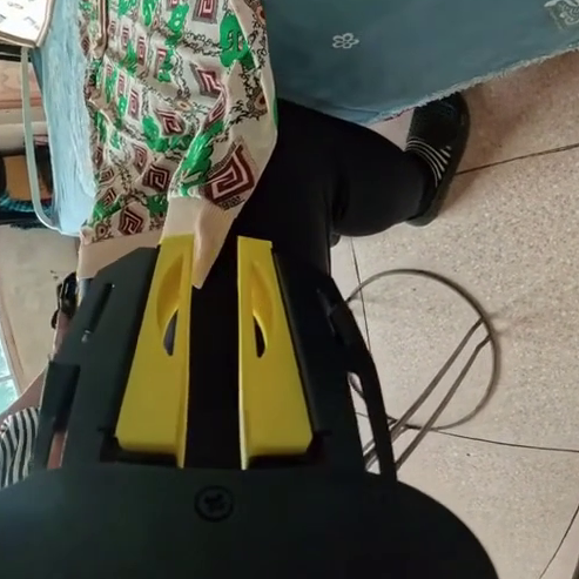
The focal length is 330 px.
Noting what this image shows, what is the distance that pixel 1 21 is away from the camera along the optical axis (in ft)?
2.177

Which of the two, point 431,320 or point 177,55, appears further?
point 431,320

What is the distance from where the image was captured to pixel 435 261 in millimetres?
702

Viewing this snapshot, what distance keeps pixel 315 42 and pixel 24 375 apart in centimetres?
372.4

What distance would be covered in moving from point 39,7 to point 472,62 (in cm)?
140.9

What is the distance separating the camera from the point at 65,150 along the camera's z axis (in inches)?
31.58

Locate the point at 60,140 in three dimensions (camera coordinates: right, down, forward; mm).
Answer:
(-753, -495, 839)

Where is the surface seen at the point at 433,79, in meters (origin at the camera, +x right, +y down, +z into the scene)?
(0.173, -0.222, 0.307)

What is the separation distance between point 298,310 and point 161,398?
4.3 cm

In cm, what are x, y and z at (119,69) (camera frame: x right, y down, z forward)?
(-25.5, -34.6, 39.2)

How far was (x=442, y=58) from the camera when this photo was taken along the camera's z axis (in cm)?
26.7

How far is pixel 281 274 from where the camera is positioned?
0.334ft

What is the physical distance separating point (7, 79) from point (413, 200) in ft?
7.300

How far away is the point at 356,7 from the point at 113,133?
1.388 feet

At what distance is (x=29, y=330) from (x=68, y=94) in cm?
289.1

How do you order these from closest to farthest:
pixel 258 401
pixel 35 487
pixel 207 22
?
pixel 35 487, pixel 258 401, pixel 207 22

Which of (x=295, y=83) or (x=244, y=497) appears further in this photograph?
(x=295, y=83)

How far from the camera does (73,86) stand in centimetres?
63.1

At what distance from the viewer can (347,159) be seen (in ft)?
1.034

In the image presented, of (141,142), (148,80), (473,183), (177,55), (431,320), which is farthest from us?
(431,320)

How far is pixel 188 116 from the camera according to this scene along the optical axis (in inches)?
12.77

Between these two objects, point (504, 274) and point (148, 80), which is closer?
point (148, 80)

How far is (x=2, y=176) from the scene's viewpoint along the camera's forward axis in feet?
5.778
